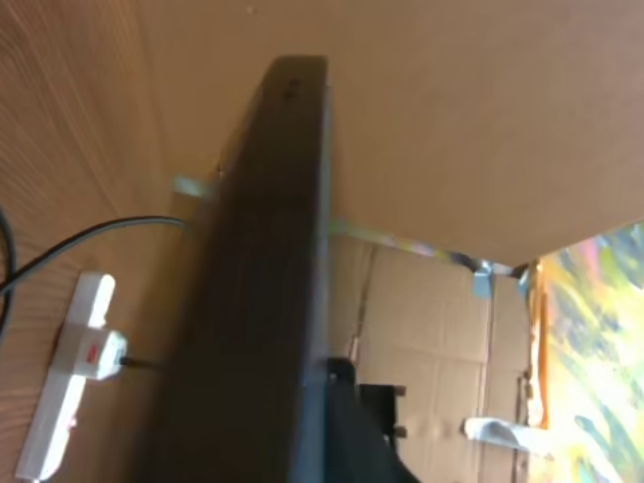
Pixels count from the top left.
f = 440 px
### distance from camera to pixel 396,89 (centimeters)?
50.5

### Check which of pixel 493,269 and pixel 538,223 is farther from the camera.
pixel 493,269

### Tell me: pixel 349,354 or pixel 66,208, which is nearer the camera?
pixel 66,208

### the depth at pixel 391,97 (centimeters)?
51.9

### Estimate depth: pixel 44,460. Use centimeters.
40.6

